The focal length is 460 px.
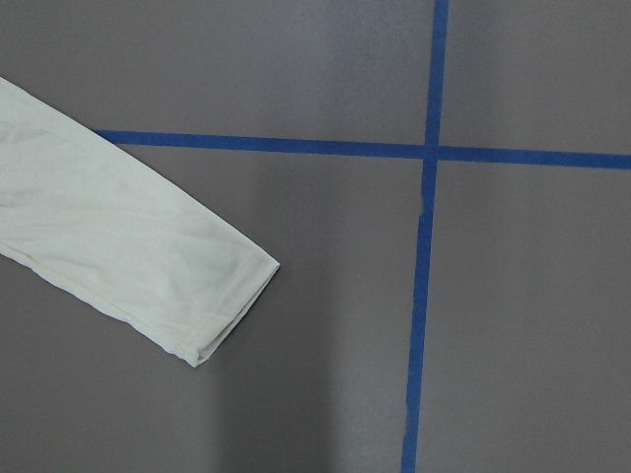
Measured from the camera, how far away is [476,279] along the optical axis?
32.6 cm

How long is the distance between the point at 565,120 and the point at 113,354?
378 millimetres

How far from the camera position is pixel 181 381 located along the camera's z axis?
1.155 feet

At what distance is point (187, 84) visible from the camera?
0.345m

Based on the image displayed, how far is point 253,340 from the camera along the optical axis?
346mm

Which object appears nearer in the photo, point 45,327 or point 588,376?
point 588,376

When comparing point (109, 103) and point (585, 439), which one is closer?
point (585, 439)

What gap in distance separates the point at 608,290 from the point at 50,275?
41.2 cm

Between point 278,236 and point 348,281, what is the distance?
0.204ft

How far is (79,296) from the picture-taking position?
347mm

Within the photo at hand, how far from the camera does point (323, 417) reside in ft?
1.112

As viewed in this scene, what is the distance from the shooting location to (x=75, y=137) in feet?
1.153

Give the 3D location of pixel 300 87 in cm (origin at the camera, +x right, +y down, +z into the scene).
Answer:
(-1.2, -10.9, 33.6)

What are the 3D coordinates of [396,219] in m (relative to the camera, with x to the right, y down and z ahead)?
(0.058, -0.011, 0.331)

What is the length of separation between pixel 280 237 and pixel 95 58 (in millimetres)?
201

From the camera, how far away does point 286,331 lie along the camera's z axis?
1.125 feet

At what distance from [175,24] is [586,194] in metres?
0.325

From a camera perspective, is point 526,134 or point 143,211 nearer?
point 526,134

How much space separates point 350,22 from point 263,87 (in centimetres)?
7.9

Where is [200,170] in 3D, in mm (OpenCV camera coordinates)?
(-88, -49, 347)

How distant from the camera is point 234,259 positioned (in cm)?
33.7
